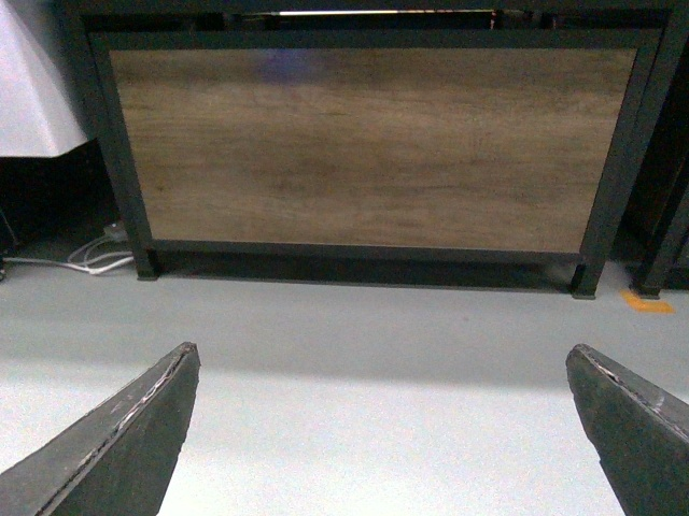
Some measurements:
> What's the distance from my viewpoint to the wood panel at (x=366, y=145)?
About 84.0 cm.
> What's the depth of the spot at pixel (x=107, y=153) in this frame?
About 89.8 cm.
